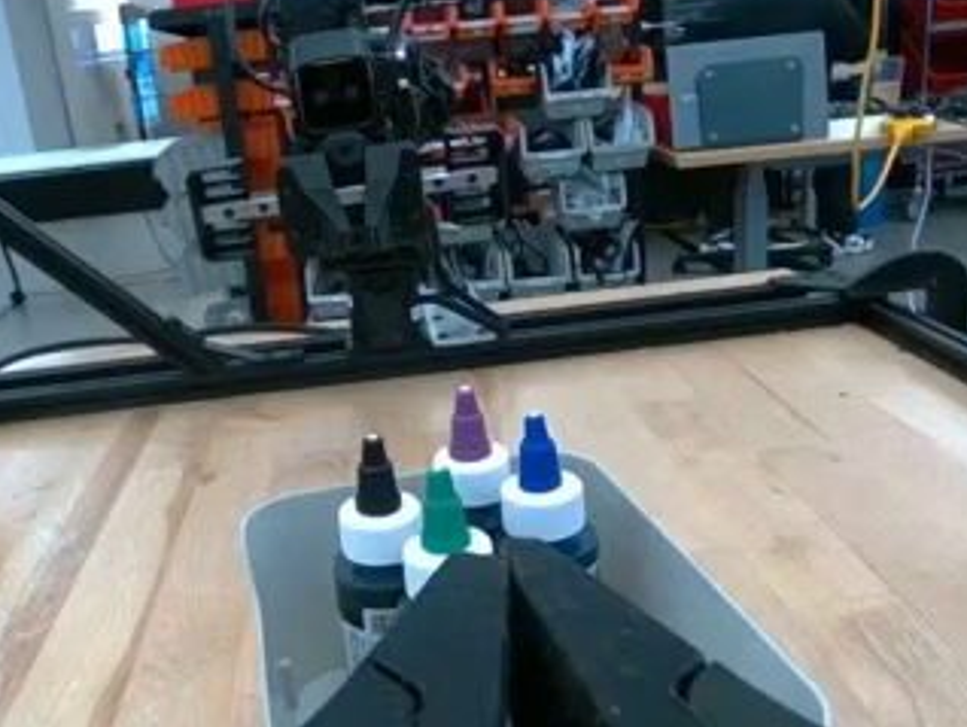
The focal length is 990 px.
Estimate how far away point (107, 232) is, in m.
3.587
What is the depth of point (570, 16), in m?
2.145
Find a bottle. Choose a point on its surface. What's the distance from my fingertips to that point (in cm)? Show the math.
Where the fingertips would meet: at (501, 574), depth ≈ 10.9 cm
Bottle: at (545, 491), depth ≈ 32.3 cm
Ahead = object depth - fingertip depth = 32.3 - 10.9 = 21.4 cm
Right of the fingertips ≈ 3.5 cm
Down from the fingertips ≈ 0.9 cm
Total distance = √(ahead² + right² + down²) = √(21.4² + 3.5² + 0.9²) = 21.7 cm
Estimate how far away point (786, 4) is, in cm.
225.0
